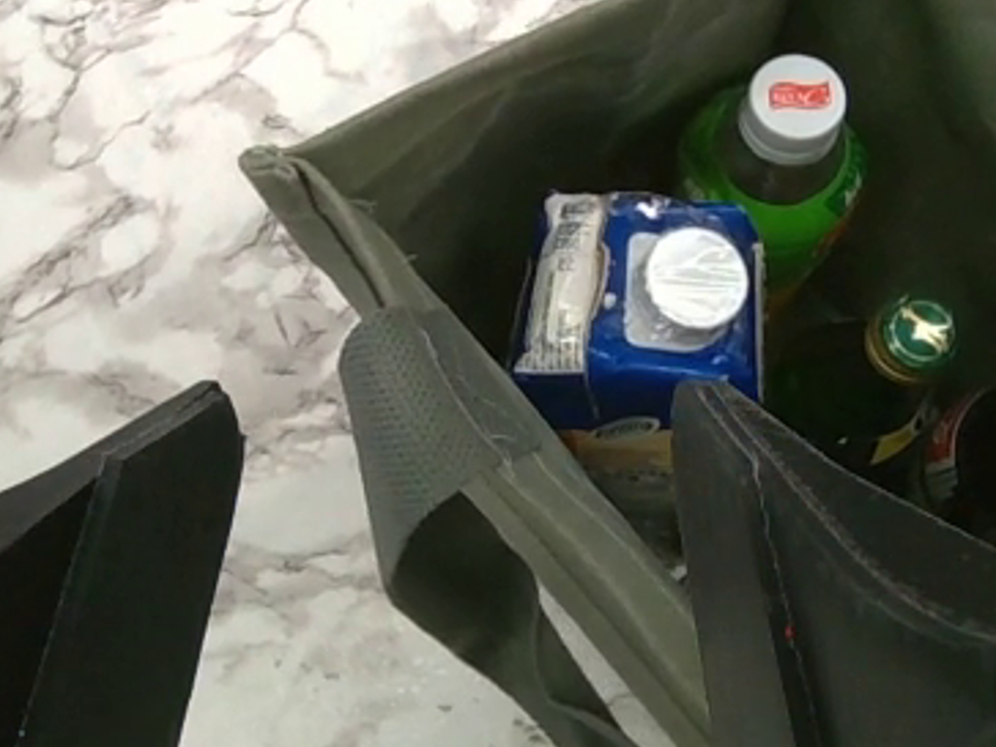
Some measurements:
lateral gap to the white cap at pixel x=797, y=102 (centimetres) = 9.7 to the right
end effector tip to the green bottle at pixel x=852, y=389 distance (centimetres) = 26.3
L/R offset to the green cap at pixel x=912, y=335 (centimetres) = 13.5 to the right
